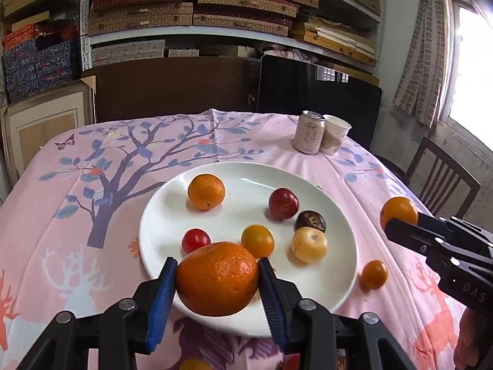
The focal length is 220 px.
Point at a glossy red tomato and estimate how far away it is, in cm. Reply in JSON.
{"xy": [194, 239], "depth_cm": 22.1}
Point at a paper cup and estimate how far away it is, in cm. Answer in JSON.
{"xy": [337, 128], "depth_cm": 41.6}
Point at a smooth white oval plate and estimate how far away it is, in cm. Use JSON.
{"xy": [169, 214], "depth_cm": 26.5}
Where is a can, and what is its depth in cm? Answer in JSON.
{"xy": [309, 133], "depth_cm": 42.8}
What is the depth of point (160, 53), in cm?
90.5
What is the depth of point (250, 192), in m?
0.323
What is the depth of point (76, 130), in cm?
48.8
